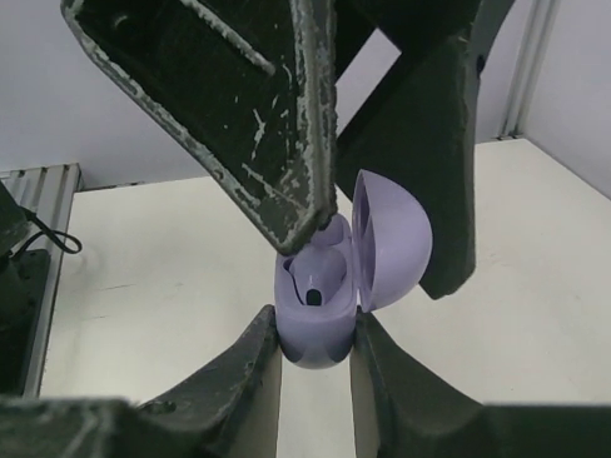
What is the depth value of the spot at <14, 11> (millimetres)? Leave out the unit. 606
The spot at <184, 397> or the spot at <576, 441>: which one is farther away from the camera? spot at <184, 397>
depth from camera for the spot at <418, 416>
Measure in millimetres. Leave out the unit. 68
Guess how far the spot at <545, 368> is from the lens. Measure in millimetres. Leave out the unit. 423
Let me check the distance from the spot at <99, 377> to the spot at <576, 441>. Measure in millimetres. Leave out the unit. 448
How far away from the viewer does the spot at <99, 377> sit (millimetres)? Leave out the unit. 418
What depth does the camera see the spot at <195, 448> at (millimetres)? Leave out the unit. 44
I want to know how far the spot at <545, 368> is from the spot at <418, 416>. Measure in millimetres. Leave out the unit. 419
